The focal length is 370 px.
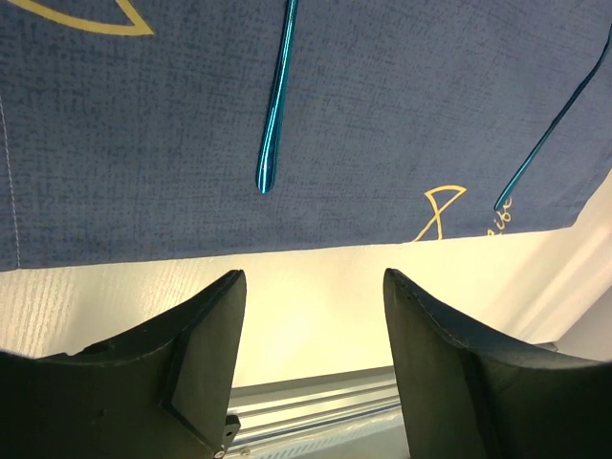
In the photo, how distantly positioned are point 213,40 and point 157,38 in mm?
23

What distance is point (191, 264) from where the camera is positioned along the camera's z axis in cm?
22.3

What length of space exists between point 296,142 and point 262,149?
0.02 meters

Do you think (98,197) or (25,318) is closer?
(98,197)

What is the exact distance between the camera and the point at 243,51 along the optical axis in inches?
6.46

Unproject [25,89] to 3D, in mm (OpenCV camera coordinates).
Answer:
(-105, -52, 135)

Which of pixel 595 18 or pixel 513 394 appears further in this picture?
pixel 595 18

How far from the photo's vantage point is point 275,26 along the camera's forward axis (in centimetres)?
16.5

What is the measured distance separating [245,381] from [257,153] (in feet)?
0.72

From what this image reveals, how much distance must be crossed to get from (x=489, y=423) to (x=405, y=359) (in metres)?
0.05

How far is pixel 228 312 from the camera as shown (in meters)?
0.12

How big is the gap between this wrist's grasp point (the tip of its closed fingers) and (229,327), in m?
0.04

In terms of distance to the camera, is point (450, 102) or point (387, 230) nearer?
point (450, 102)

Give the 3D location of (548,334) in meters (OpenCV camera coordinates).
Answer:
(0.478, 0.210, 0.744)

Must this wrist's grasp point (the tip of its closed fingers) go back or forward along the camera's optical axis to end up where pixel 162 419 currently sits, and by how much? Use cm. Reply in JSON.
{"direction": "back", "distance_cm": 7.9}

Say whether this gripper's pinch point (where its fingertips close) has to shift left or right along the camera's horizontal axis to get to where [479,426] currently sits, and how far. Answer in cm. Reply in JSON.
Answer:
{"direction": "right", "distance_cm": 2.8}

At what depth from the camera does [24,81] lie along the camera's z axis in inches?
5.27

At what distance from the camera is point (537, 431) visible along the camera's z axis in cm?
5.1

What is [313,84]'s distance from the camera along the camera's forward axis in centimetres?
19.1

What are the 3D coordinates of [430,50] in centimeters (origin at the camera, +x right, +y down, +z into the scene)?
(6.8, -10.2, 21.0)

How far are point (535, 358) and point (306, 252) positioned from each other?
0.21 meters

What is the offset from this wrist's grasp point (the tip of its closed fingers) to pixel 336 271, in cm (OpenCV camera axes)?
(1.9, 1.3, 14.5)

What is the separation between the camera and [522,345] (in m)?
0.07

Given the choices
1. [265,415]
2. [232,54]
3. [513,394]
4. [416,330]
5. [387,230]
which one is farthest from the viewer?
[265,415]

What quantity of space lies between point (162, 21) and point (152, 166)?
0.203ft

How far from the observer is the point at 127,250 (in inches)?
7.38

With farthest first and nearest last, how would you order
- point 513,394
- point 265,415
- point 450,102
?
point 265,415 → point 450,102 → point 513,394
